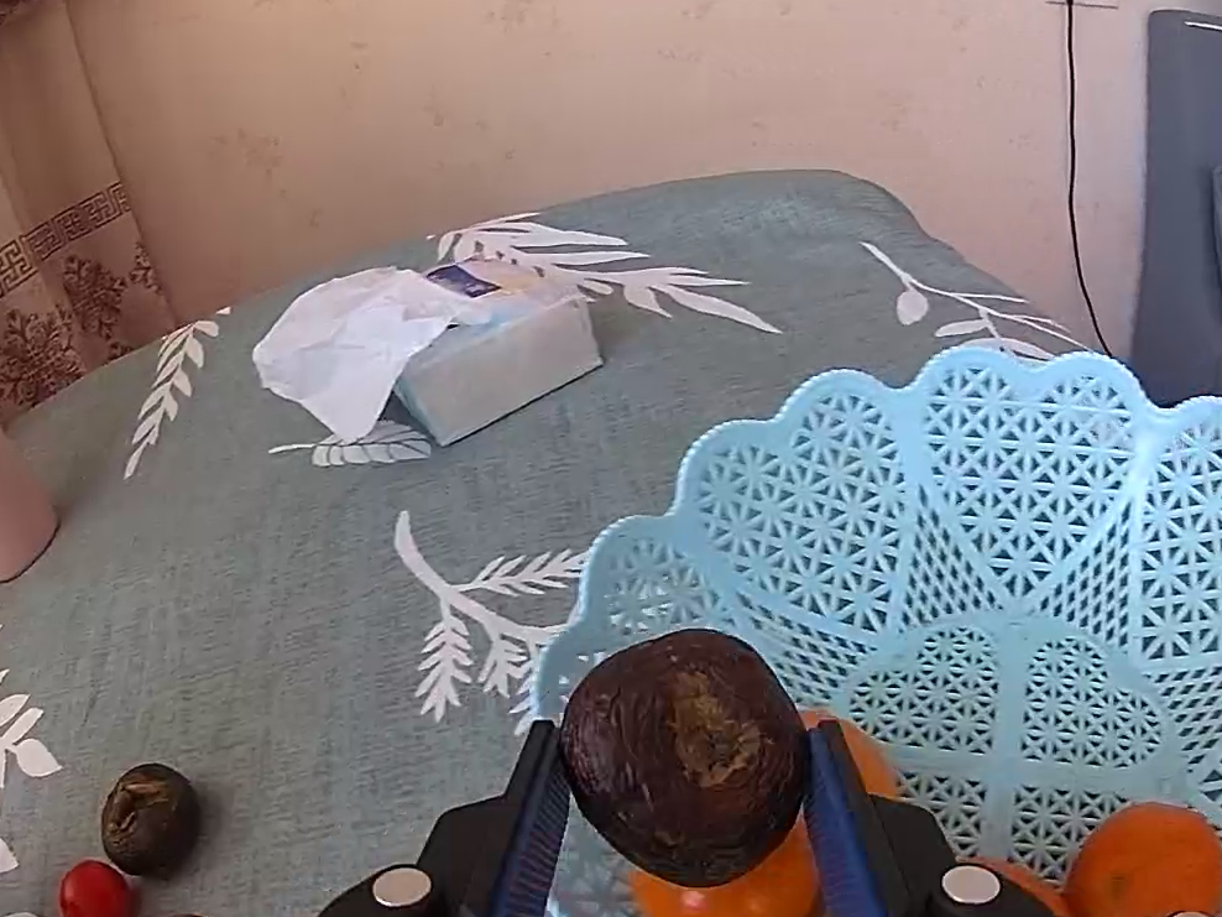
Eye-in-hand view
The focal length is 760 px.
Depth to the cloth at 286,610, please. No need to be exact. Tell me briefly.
Approximately 275 mm.
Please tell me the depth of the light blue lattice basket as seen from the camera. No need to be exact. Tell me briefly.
About 204 mm.
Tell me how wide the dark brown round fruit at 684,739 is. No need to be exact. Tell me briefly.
36 mm or so.
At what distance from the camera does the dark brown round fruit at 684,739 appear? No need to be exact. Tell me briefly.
It's roughly 110 mm from the lens.
